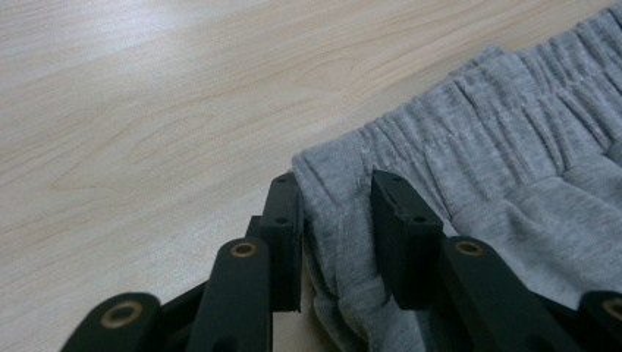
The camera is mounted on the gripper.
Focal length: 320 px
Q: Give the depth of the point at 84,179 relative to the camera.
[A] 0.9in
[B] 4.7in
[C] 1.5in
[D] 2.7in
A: B
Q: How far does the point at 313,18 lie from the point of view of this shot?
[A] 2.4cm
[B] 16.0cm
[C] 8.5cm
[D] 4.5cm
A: B
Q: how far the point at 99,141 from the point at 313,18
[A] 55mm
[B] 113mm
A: B
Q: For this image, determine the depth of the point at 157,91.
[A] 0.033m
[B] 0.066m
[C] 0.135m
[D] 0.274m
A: C
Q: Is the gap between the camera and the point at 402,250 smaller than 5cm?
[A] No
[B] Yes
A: A
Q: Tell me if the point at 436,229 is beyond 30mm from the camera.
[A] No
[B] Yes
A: B
